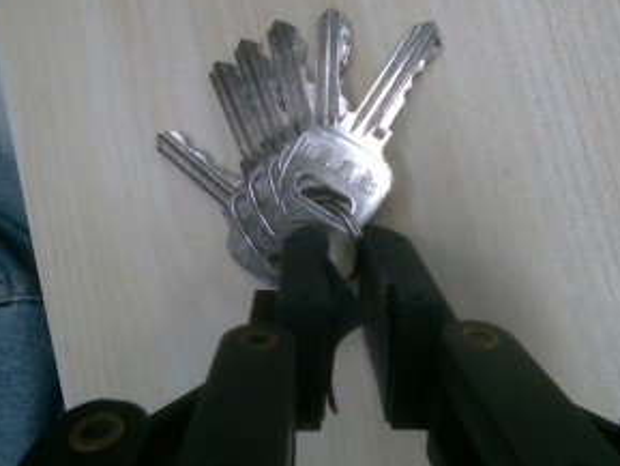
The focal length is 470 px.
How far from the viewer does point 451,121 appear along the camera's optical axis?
10.5cm

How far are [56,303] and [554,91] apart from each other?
0.14 metres

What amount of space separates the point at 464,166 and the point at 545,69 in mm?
26

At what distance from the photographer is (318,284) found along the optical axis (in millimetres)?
77

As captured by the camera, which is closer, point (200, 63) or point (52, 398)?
point (200, 63)

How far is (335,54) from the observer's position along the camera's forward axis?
0.360ft

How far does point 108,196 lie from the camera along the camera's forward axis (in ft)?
0.42

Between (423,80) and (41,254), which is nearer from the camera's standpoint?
(423,80)

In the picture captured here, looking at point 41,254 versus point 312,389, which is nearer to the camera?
point 312,389

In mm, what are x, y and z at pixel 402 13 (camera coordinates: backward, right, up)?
(-106, 21, 50)

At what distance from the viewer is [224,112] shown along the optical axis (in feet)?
0.39

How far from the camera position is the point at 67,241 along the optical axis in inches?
5.14

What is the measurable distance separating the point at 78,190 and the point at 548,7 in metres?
0.12

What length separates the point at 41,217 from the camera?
5.19 inches

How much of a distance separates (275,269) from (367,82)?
4.9 centimetres

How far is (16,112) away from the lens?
13.2 cm

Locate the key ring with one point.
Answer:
(331, 205)

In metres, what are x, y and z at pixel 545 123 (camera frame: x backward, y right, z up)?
(-0.100, 0.050, 0.023)
